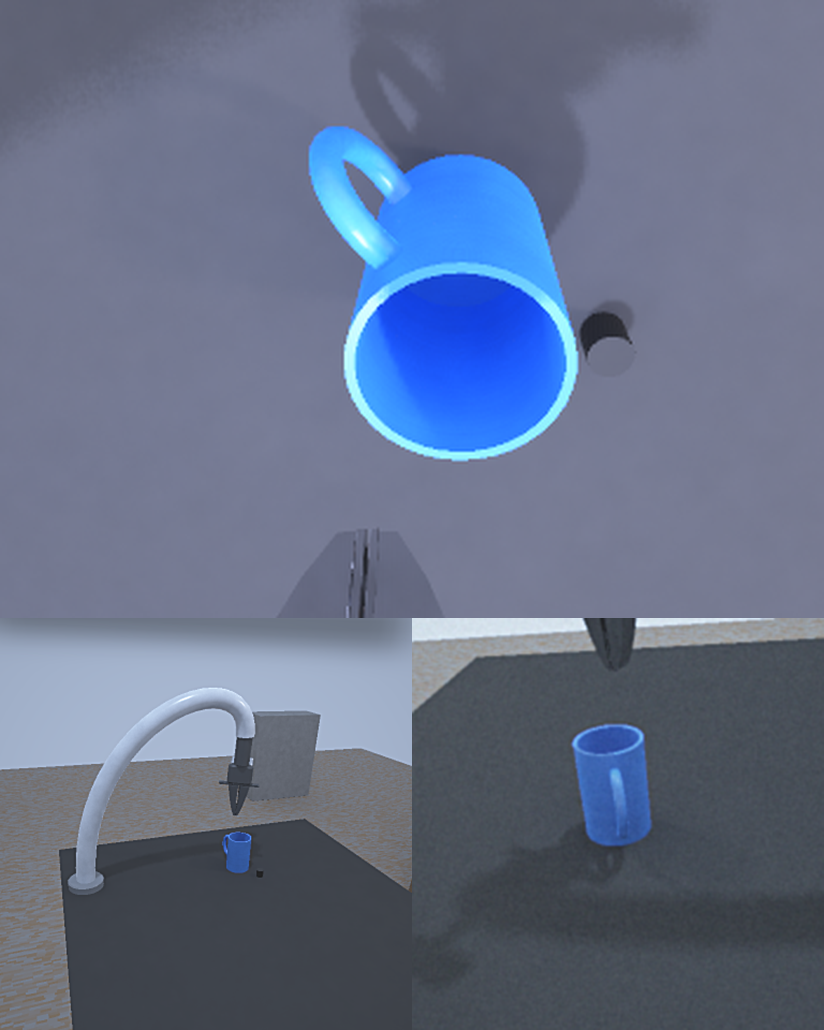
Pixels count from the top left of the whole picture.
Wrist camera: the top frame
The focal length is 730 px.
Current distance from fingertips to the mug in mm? The gap from the gripper tips to the mug is around 146 mm.
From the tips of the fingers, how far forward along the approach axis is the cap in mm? The axial distance from the jaws to the cap is 143 mm.
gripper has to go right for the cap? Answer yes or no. Yes.
